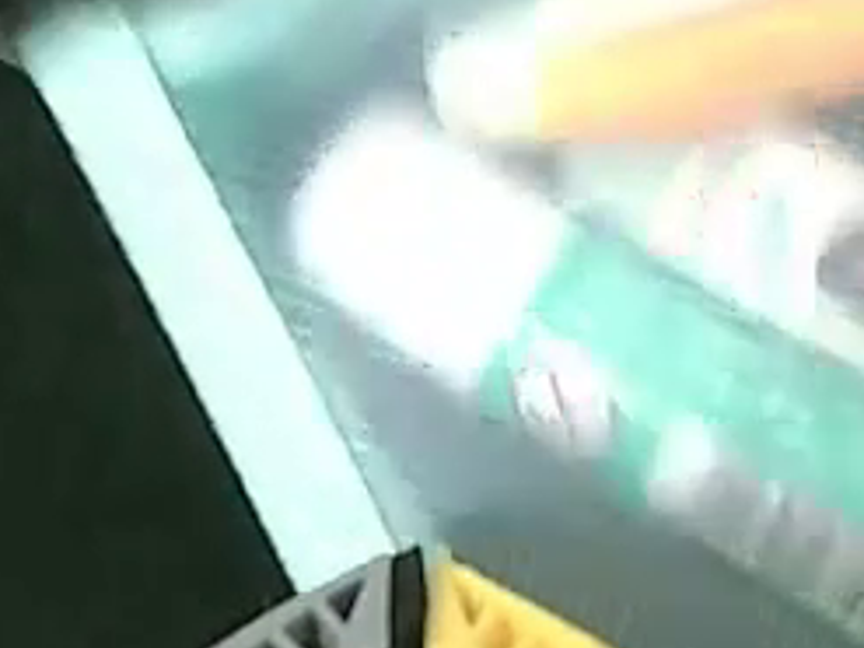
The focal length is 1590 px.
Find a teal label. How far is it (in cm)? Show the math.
Position in the image: (771, 429)
Opposite edges: (714, 544), (826, 358)
Apparent size = sqrt((826 - 714)^2 + (544 - 358)^2) = 217 px
Physical size ≈ 2.0 cm
Depth = focal length * physical size / apparent size = 1590 * 2.0 / 217 = 14.7 cm
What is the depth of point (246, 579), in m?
0.153
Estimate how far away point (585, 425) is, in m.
0.152
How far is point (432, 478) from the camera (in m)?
0.153
